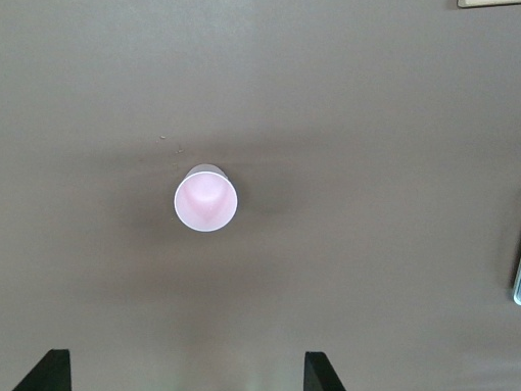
(1) remaining fingertip advance to the small pale pink plastic cup at column 205, row 196? (Unit: centimeters)
Solution: 37.1
(2) For alignment with the small pale pink plastic cup at column 205, row 196, how much vertical motion in the tool frame does the gripper need? (Unit: centimeters) Positive means down.
Solution: -4.9
